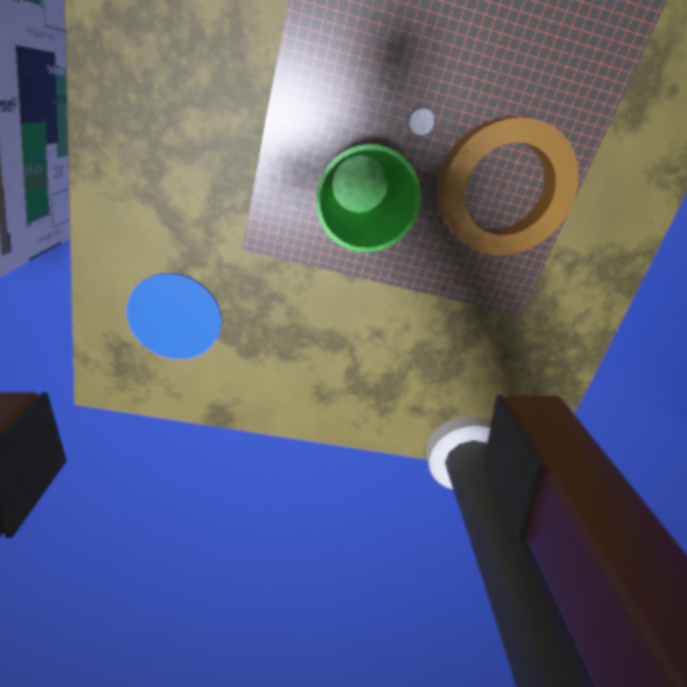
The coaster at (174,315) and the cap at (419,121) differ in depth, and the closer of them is the cap.
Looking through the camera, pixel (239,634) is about 2047 mm away.
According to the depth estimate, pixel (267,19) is 362 mm from the camera.
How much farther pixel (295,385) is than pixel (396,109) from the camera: 118 mm.
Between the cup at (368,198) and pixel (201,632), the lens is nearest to the cup at (368,198).
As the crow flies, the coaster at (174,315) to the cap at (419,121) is 284 mm.
